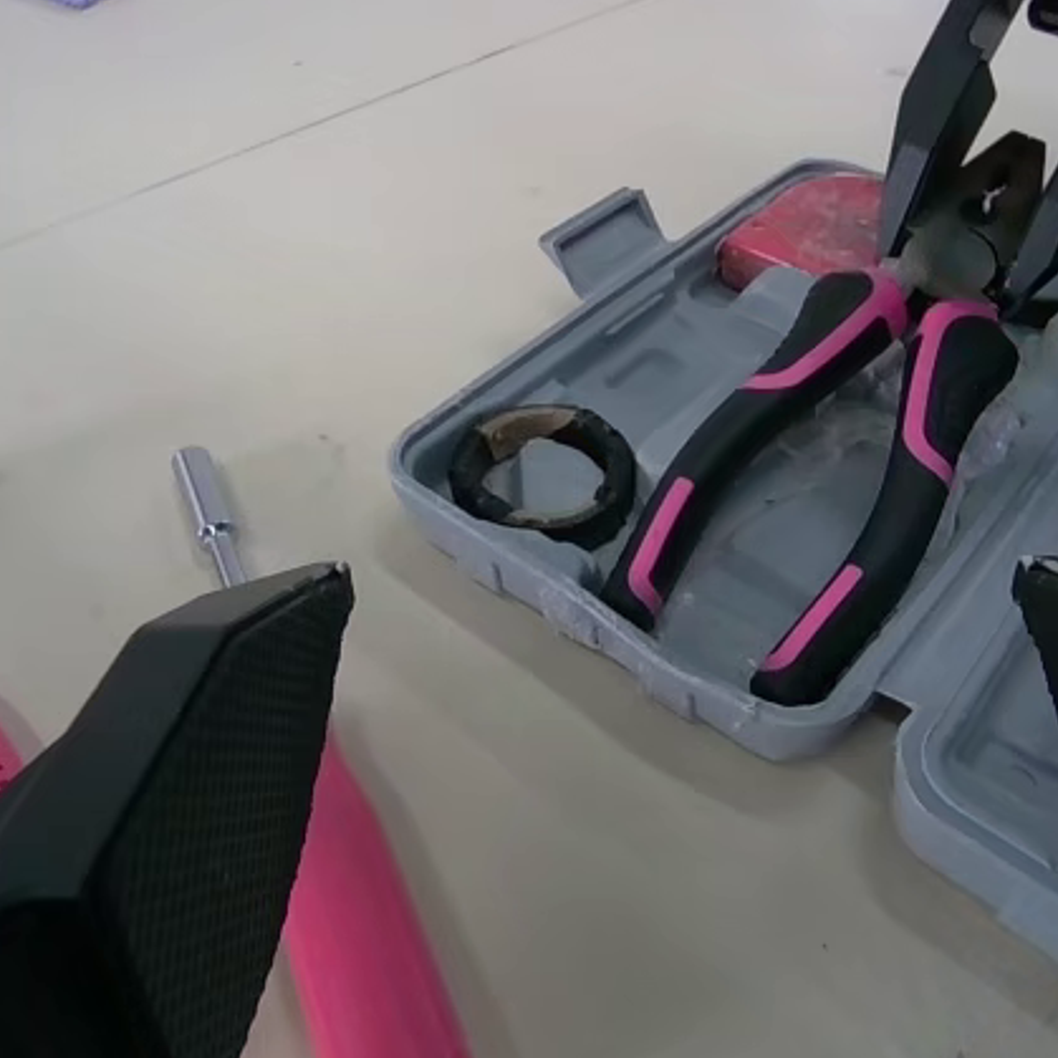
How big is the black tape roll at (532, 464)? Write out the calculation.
True span ≈ 4.5 cm
Edge pixels: (458, 443), (631, 492)
Apparent span = √((631 - 458)² + (492 - 443)²) = 180 px
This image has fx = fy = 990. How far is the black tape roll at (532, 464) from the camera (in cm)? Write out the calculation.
Depth = focal length · true span / apparent span = 990 · 4.5 / 180 = 24.8 cm
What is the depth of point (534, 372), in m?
0.26
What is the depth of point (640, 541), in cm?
21.1
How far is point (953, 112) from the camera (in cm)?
22.3
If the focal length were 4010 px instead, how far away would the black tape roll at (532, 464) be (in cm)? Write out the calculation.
Depth = focal length · true span / apparent span = 4010 · 4.5 / 180 = 100.2 cm
